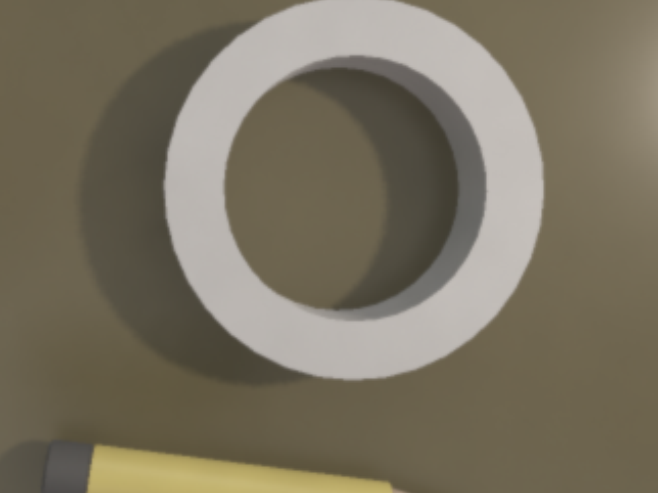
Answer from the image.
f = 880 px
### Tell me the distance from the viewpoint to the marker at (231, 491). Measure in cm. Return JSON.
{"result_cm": 26.1}

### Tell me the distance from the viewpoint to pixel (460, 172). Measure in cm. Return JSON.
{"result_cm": 28.3}

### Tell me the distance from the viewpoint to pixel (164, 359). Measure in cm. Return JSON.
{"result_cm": 27.2}

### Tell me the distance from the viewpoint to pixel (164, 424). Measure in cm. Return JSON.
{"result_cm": 27.3}

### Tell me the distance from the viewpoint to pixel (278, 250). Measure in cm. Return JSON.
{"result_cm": 27.7}

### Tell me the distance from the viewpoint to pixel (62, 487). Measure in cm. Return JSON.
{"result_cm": 25.1}

